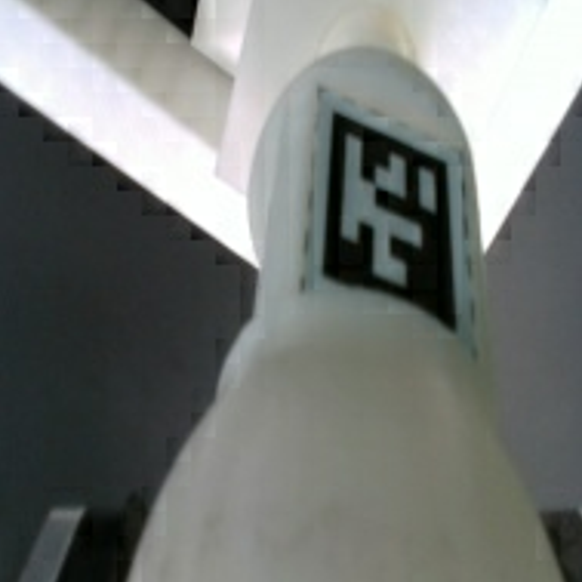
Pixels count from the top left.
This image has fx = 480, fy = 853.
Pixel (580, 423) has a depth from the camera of 23.8 cm.
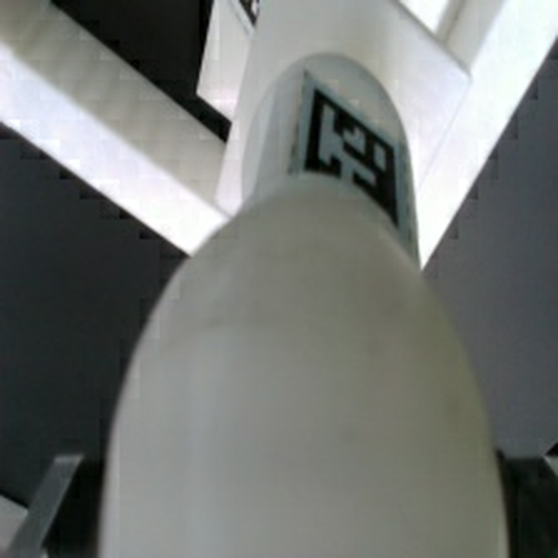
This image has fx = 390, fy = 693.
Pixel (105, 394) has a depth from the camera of 27.4 cm.
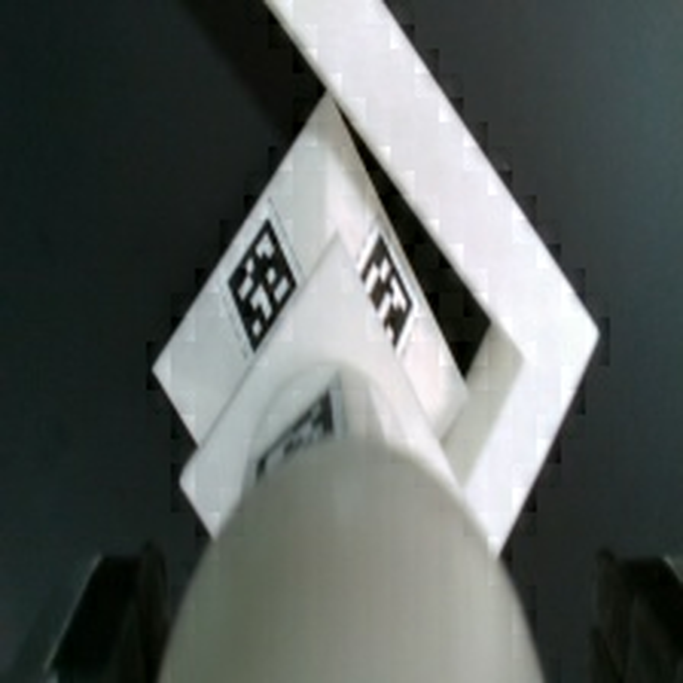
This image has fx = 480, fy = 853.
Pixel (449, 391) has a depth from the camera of 17.9 cm.
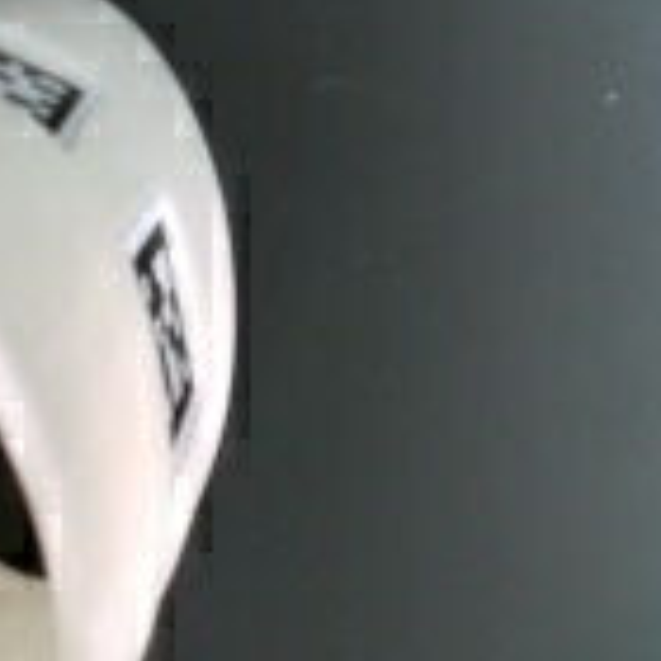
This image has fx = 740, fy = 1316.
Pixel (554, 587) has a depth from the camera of 20.5 cm.
